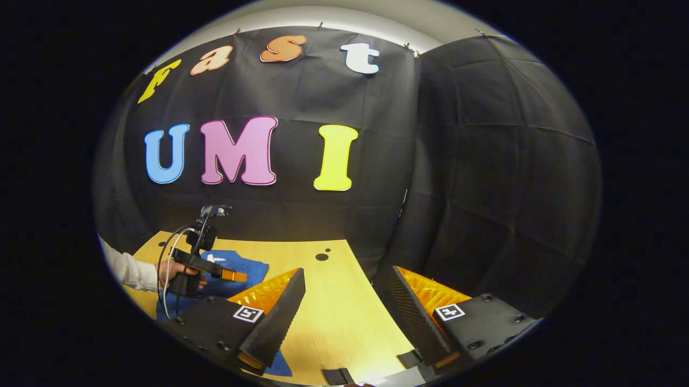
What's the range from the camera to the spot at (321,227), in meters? Looks like 0.857 meters.
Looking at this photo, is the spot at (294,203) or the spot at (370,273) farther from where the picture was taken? the spot at (370,273)
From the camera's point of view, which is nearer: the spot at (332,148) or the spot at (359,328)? I'd say the spot at (359,328).
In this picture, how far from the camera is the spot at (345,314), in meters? Somewhere near 0.387 meters.
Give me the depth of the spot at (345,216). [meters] The depth is 0.883 meters.
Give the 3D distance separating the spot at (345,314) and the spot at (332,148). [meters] I'd say 0.737 meters.
